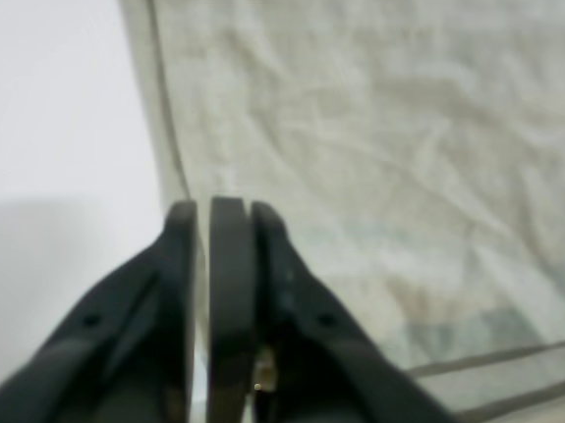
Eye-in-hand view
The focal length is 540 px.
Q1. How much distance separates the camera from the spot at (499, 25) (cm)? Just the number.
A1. 15

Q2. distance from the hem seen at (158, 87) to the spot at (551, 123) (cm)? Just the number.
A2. 11

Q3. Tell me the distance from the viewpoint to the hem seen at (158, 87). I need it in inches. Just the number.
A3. 7

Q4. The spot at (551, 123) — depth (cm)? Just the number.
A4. 15

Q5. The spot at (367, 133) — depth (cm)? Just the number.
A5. 16

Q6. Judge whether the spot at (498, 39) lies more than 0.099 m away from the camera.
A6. yes

